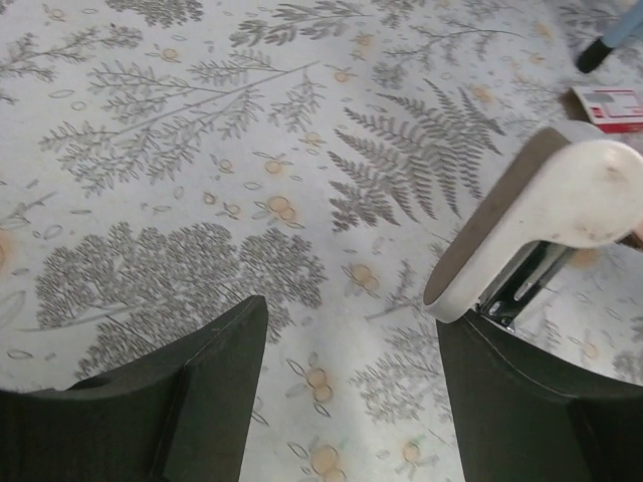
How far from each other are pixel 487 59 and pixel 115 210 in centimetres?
28.9

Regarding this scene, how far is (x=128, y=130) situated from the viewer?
0.802ft

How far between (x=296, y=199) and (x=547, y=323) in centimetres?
16.8

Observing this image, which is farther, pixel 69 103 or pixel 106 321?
pixel 69 103

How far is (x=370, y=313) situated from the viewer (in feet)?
0.755

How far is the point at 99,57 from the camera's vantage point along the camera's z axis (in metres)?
0.259

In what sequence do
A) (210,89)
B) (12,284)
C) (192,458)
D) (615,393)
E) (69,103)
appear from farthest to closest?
(210,89), (69,103), (12,284), (192,458), (615,393)

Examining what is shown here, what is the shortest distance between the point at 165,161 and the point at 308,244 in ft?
0.294

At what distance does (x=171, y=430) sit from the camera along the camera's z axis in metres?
0.074

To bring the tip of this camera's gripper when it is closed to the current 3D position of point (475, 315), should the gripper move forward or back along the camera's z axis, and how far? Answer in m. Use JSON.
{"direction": "back", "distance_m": 0.034}

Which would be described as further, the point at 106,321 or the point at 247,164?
the point at 247,164

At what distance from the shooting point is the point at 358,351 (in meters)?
0.221

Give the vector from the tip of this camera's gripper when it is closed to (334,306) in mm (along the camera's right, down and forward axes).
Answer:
(-4, 14, 79)

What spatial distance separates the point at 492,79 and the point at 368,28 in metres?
0.103

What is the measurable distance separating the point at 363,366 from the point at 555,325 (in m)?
0.126

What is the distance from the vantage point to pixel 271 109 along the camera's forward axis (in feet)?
0.885

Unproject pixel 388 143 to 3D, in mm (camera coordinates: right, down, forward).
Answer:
(44, -64, 279)

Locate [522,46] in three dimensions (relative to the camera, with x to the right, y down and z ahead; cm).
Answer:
(17.0, -16.4, 34.9)

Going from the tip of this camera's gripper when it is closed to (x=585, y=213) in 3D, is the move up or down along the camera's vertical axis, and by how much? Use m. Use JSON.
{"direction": "up", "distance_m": 0.027}

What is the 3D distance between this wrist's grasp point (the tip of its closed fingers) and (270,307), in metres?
0.082

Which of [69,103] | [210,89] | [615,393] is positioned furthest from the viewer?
[210,89]

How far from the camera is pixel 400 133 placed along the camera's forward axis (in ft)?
0.932

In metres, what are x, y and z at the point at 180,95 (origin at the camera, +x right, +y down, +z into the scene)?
(-0.082, -0.085, 0.260)

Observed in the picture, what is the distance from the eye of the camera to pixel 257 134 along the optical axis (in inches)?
10.26

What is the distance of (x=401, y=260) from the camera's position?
0.809ft

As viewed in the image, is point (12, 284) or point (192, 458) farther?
point (12, 284)
